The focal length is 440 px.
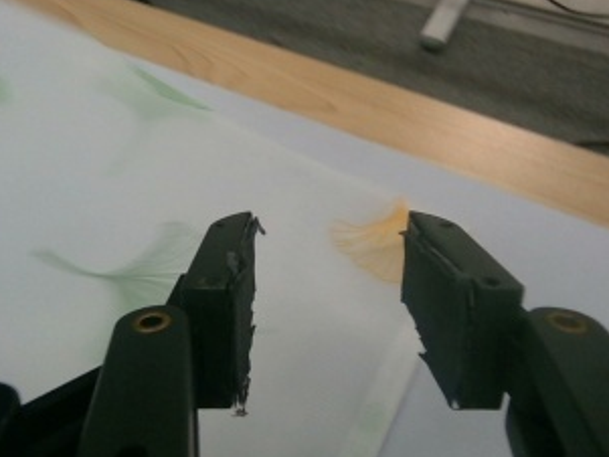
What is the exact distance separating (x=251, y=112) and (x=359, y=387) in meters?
0.148

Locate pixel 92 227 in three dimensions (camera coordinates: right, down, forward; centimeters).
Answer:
(-9.6, 0.0, 19.5)

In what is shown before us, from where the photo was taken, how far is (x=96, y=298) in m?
0.181

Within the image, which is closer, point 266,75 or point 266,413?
point 266,413

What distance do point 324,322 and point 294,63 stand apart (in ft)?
0.523

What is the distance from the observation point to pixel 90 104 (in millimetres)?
231

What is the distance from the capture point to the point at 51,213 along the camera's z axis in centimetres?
19.8

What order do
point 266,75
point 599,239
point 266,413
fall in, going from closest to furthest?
point 266,413, point 599,239, point 266,75

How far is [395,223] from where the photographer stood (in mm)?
205

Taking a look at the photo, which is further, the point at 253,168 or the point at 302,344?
the point at 253,168

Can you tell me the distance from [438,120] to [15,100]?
0.230 m

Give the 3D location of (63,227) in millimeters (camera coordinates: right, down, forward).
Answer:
(-109, 0, 195)

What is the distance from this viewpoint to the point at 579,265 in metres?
0.199

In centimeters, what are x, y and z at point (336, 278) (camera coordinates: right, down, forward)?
(1.4, 2.1, 19.0)

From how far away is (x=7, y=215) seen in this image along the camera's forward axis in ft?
0.645

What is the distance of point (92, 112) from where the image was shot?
8.96 inches

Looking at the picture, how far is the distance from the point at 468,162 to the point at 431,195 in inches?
1.38

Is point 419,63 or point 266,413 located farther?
point 419,63

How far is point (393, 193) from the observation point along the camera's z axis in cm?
21.3

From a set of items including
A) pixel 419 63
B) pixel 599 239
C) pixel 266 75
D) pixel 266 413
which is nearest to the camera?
pixel 266 413

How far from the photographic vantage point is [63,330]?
0.175 m

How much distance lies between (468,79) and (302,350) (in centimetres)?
100.9
